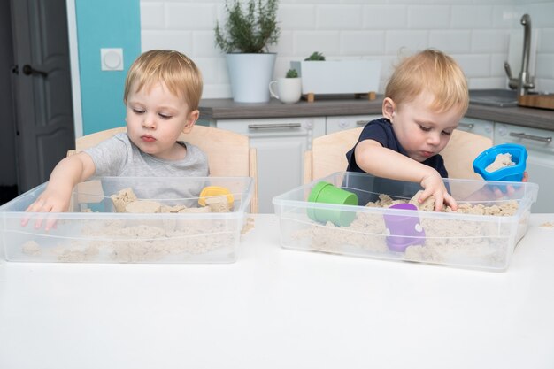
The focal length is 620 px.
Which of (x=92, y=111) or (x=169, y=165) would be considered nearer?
(x=169, y=165)

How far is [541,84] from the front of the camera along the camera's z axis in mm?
3238

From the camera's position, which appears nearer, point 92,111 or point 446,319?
point 446,319

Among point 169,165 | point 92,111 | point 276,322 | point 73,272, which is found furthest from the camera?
point 92,111

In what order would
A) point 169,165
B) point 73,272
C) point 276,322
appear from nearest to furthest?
point 276,322
point 73,272
point 169,165

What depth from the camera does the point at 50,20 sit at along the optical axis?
4254 mm

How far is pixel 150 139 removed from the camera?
4.82 feet

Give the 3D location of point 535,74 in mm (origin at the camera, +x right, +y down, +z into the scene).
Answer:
(1361, -577, 3281)

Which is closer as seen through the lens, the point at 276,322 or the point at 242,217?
the point at 276,322

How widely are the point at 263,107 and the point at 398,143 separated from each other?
122 centimetres

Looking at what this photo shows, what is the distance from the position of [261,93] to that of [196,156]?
4.37 ft

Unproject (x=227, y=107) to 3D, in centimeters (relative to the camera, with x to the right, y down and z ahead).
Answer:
(-20, -32, 260)

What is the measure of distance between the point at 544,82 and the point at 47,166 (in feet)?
10.9

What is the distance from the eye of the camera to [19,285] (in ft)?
2.92

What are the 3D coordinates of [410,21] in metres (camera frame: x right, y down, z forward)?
(0.71, -0.87, 3.34)

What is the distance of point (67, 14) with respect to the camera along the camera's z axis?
9.16ft

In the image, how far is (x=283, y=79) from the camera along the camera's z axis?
9.17 feet

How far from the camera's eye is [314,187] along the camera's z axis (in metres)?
1.10

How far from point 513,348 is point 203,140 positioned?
1.09 m

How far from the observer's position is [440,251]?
3.21 feet

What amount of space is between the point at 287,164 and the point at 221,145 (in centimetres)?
112

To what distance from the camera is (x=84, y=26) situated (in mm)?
2809

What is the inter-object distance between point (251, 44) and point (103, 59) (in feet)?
2.22
